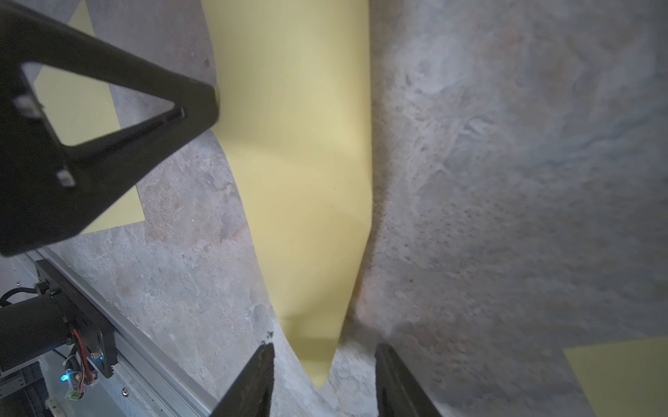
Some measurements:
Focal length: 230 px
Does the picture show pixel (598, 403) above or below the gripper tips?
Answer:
below
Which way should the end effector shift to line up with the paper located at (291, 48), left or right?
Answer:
left
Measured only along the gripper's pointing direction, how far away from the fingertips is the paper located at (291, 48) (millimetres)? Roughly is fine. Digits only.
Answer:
45
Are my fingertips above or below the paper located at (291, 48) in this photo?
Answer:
below
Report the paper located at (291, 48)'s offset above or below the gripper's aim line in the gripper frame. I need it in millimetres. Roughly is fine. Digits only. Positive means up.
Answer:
103
